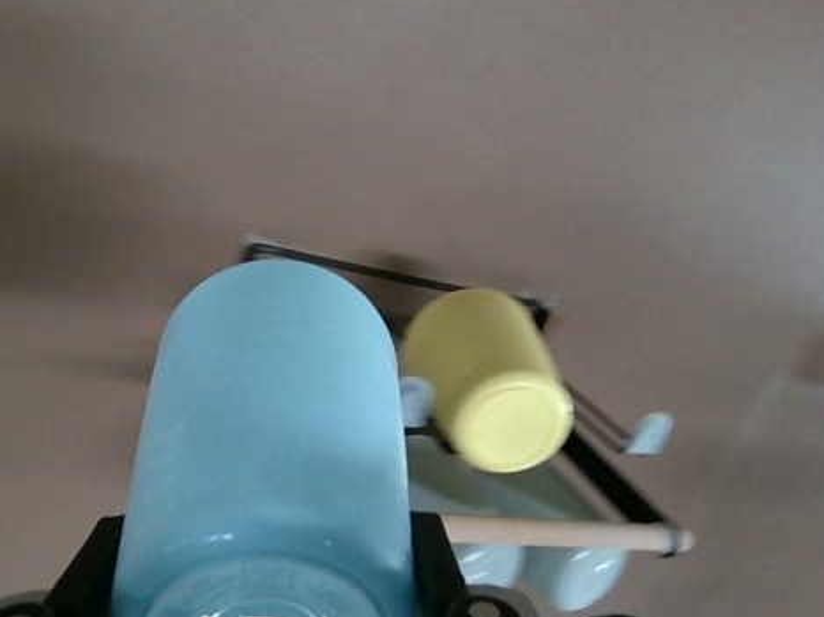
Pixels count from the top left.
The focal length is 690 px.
Prompt: How wide should I open the fingers to get around the yellow cup near (504, 405)? Reply in plain English.
Response: The width of the yellow cup near (504, 405) is 7.0 cm.

Prompt: Compute the real length of the yellow cup near (504, 405). Reply in plain English.
Response: The actual length of the yellow cup near (504, 405) is close to 10.6 cm.

Prompt: How far into the scene is the yellow cup near (504, 405), counting from the camera? Reply in plain English.
Response: In this image, the depth of the yellow cup near (504, 405) is roughly 35.0 cm.

Prompt: How much distance lies between the blue cup near (264, 586) and the yellow cup near (504, 405), point to point? Reply in plain English.
Response: The distance separating the blue cup near (264, 586) and the yellow cup near (504, 405) is roughly 25.3 cm.

